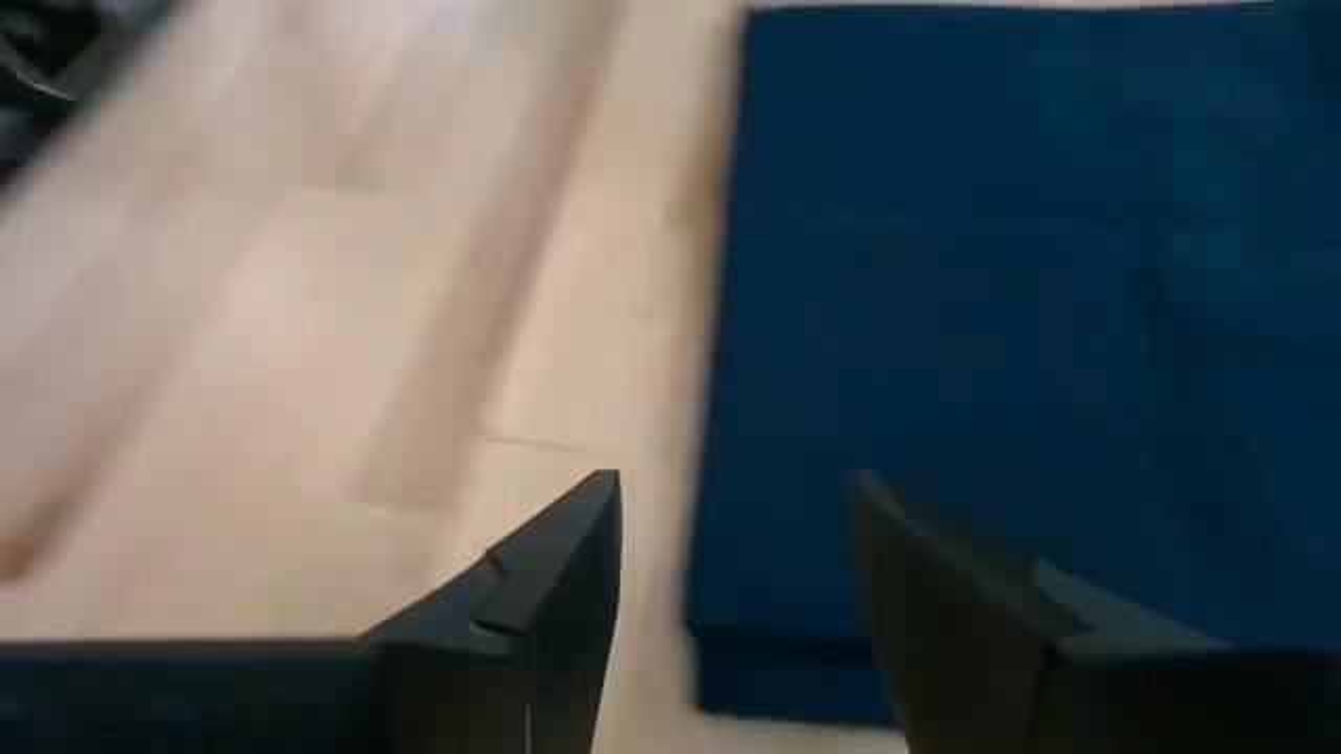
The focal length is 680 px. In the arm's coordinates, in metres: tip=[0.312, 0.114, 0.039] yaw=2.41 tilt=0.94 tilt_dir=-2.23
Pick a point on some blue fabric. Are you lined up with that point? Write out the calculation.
Blue fabric: at (1031, 315)
Spot straight below the gripper: (744, 578)
Gap right in the picture ≈ 0.079 m
Gap up in the picture ≈ 0.067 m
Picture right, in the arm's axes = (cos(yaw), sin(yaw)) = (cos(2.41), sin(2.41)) = (-0.744, 0.668)
Picture up, in the arm's axes = (-sin(yaw), cos(yaw)) = (-0.668, -0.744)
Move = gap right · picture right + gap up · picture up = 0.079 · (-0.744, 0.668) + 0.067 · (-0.668, -0.744) = (-0.104, 0.003) m
Target = tip + move = (0.312, 0.114) + (-0.104, 0.003) = (0.208, 0.117) m
Distance to move = √((-0.104)² + 0.003²) = 0.104 m
Lined up (within 0.02 m)? 0.104 ≥ 0.02, so no
